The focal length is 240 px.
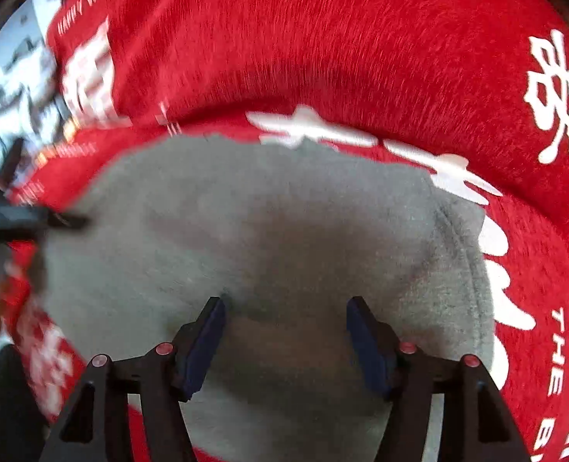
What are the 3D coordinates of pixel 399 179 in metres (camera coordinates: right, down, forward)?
(0.105, -0.048, 0.196)

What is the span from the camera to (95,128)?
0.44 m

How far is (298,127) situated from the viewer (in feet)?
0.96

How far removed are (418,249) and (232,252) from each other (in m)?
0.13

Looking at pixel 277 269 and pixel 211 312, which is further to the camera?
pixel 277 269

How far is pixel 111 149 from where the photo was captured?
363 mm

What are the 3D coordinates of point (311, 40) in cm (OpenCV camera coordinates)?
(2.7, -19.7, 18.6)

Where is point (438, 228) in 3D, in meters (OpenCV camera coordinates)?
(0.119, -0.003, 0.157)

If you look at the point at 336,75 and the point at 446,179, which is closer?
the point at 336,75

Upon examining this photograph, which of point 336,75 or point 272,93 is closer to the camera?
point 336,75

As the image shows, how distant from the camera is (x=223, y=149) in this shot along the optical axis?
25.7 centimetres

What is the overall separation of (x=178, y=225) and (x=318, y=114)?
0.20 meters

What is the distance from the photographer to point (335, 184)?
20.0cm

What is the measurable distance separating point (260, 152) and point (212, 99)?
0.417 feet

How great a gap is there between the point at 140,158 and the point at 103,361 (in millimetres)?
271

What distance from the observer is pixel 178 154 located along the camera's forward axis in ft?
0.83

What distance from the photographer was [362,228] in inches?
6.60

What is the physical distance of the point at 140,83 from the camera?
31.2cm

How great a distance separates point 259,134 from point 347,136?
11.8 centimetres

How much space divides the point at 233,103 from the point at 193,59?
0.09m

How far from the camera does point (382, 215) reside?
0.569 ft

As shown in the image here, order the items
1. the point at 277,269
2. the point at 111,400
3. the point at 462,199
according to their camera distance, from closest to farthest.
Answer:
the point at 111,400, the point at 277,269, the point at 462,199

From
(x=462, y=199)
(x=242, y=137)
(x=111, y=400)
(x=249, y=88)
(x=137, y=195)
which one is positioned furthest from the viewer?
(x=242, y=137)
